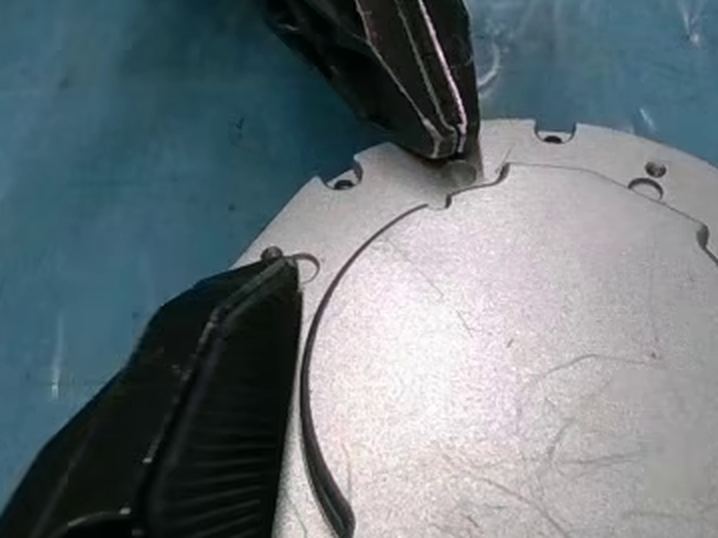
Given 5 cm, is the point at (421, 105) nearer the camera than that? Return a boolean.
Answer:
False
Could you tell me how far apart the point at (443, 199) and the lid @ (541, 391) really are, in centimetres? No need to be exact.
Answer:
3
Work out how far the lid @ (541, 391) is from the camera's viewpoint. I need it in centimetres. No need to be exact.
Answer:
9
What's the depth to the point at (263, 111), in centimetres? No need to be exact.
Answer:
18
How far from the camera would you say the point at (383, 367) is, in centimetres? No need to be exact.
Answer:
9
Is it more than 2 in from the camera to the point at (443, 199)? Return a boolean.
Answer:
True
